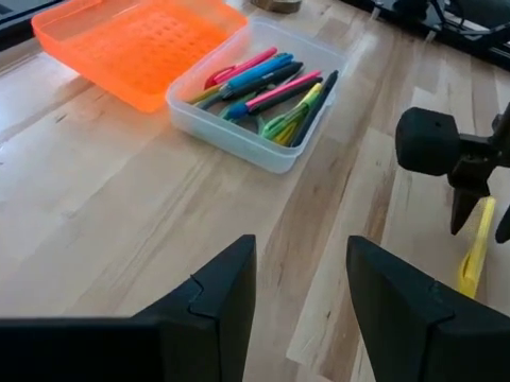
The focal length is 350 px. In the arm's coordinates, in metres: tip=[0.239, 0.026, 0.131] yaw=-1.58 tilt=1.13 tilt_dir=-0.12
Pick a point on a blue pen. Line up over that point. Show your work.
Blue pen: pixel (276, 63)
Going straight down, the gripper lands at: (240, 378)
Error right in the picture ~ 0.013 m
Error up in the picture ~ 0.334 m
Picture right, in the arm's axes = (cos(yaw), sin(yaw)) = (cos(-1.58), sin(-1.58)) = (-0.009, -1.000)
Picture up, in the arm's axes = (-sin(yaw), cos(yaw)) = (1.000, -0.009)
Move = error right * picture right + error up * picture up = 0.013 * (-0.009, -1.000) + 0.334 * (1.000, -0.009) = (0.334, -0.016) m
Goal = tip + move = (0.239, 0.026) + (0.334, -0.016) = (0.573, 0.010) m
Length of the move = sqrt(0.334**2 + (-0.016)**2) = 0.334 m
Lined up before the move (within 0.02 m)? 0.334 >= 0.02, so no
